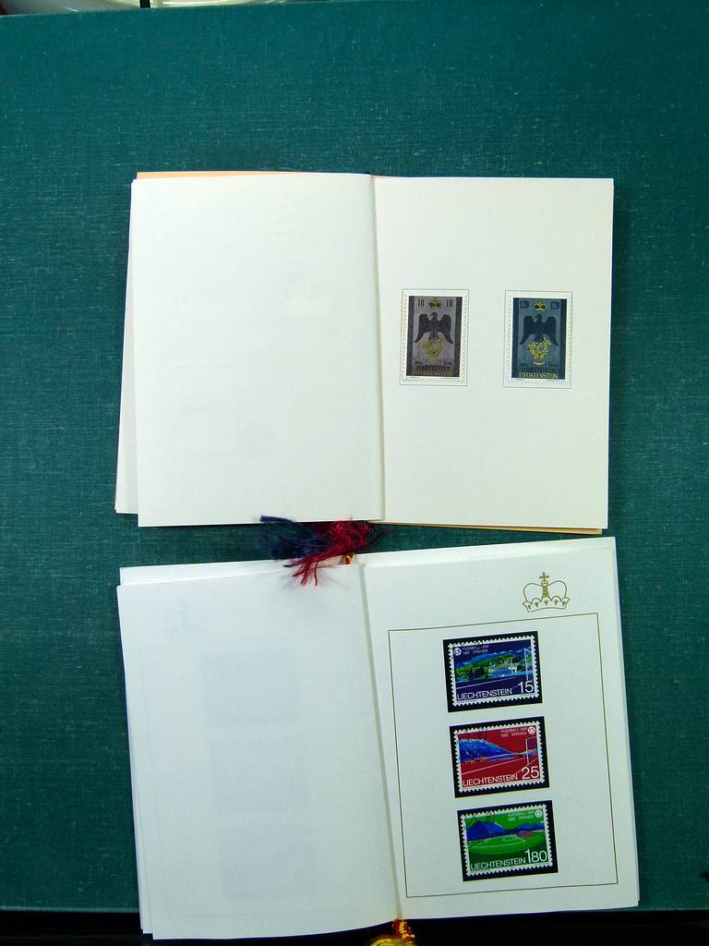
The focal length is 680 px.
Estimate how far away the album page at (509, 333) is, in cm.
29.2
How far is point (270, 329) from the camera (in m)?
0.289
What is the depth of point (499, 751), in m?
0.285
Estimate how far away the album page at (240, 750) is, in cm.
28.6
